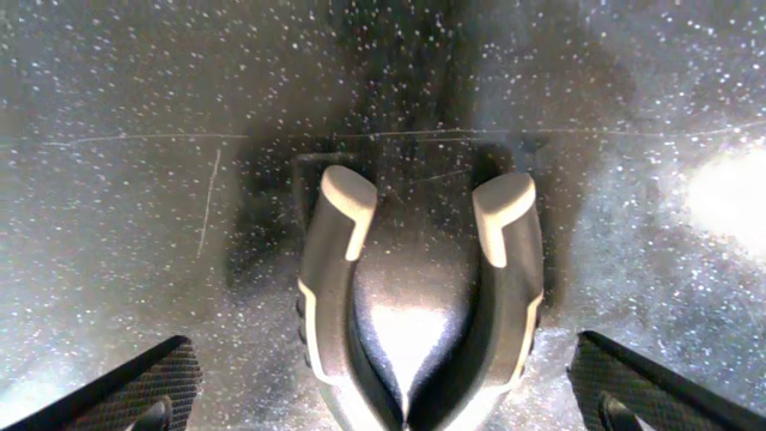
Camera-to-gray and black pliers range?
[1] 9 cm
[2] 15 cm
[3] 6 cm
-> [1]
